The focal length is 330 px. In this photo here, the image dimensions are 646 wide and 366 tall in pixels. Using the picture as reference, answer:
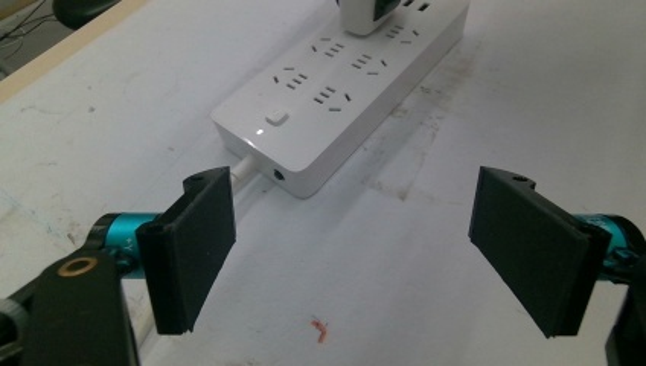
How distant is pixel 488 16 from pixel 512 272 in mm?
293

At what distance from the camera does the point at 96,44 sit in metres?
0.342

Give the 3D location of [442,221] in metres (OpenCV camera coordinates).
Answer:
(0.070, 0.023, 0.193)

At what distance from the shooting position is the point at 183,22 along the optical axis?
1.144 feet

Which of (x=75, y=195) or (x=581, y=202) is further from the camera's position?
(x=75, y=195)

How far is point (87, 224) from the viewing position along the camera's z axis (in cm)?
21.9

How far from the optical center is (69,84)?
0.309m

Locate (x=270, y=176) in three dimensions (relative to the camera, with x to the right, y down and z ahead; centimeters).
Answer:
(-3.4, -0.5, 21.5)

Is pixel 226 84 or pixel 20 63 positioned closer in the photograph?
pixel 226 84

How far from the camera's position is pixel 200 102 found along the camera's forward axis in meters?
0.275

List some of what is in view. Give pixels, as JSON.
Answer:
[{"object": "charger", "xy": [364, 14]}]

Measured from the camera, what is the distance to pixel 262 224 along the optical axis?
20.5 centimetres

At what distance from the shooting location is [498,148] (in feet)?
0.714

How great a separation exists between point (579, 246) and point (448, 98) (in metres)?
0.201

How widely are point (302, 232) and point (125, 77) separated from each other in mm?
240

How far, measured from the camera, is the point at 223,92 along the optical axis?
0.916ft

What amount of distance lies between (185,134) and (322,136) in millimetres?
120

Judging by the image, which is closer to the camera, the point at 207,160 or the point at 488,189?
the point at 488,189
